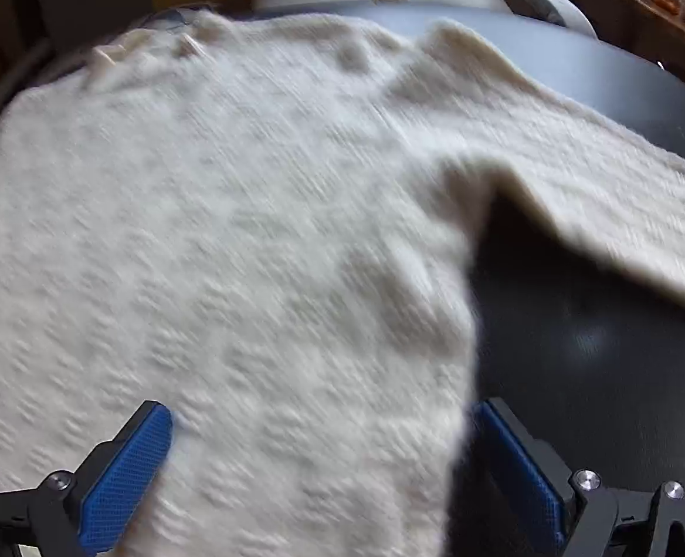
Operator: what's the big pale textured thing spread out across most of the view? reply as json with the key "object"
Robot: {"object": "knitted sweater"}
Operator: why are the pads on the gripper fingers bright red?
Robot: they aren't red, the pads on the gripper fingers are blue.
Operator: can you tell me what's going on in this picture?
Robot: a cream knitted sweater is laid out on a dark round-edged table, with two blue-padded gripper fingers reaching in from the bottom corners.
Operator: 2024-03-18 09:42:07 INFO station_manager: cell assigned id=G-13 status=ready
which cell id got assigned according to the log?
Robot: the assigned cell id is G-13.
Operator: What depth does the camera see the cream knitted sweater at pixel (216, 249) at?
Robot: 5.5 inches.
